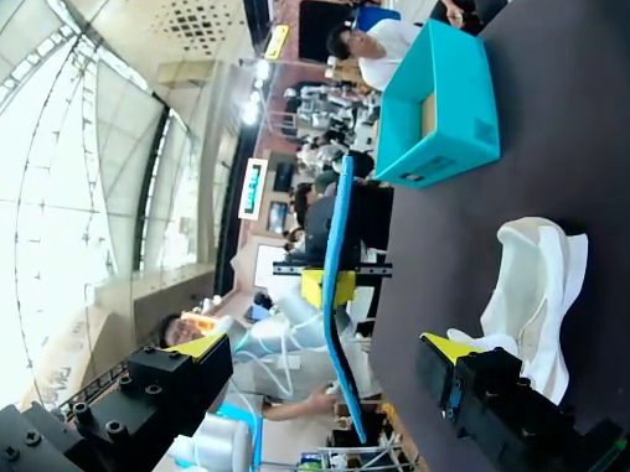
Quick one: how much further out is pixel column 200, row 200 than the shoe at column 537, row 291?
Pixel column 200, row 200 is farther by 6.53m.
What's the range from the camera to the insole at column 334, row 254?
Around 0.16m.
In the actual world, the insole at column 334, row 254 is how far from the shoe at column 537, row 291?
Roughly 0.24m.
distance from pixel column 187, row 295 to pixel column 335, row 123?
Somewhere around 5.82m.
